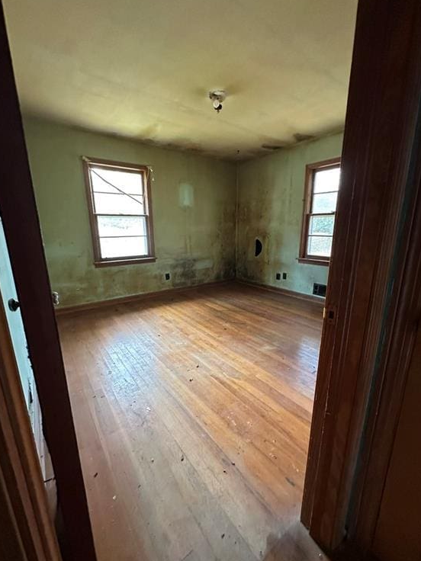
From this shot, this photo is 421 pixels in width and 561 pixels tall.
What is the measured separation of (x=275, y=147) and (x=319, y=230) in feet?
5.11

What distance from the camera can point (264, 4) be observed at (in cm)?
147

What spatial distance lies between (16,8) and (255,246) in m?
4.18

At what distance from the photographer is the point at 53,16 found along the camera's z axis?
1.53 meters

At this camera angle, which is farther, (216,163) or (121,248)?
(216,163)

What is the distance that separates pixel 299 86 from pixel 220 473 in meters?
3.08

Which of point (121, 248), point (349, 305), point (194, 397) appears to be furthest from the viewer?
point (121, 248)

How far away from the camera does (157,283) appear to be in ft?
14.6

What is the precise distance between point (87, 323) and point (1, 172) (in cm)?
317

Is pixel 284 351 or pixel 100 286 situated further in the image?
pixel 100 286

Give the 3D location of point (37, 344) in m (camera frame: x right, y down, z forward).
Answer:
(-0.38, 0.14, 0.55)

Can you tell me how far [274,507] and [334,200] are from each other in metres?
3.81

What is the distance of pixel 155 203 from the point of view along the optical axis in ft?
13.8

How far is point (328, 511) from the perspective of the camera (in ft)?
3.09

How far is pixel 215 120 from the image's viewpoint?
120 inches

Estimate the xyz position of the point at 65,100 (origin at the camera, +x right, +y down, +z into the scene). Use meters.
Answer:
(-1.49, -1.84, 2.56)

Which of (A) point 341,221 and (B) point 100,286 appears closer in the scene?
(A) point 341,221

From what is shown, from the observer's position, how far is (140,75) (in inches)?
84.1

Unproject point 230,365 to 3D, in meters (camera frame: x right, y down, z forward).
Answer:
(0.18, 0.78, 2.26)

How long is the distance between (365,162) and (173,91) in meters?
2.37

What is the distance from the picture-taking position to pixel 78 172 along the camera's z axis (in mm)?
3462

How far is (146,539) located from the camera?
101 cm

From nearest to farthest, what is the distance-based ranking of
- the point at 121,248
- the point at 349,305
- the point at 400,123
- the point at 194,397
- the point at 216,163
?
the point at 400,123 < the point at 349,305 < the point at 194,397 < the point at 121,248 < the point at 216,163
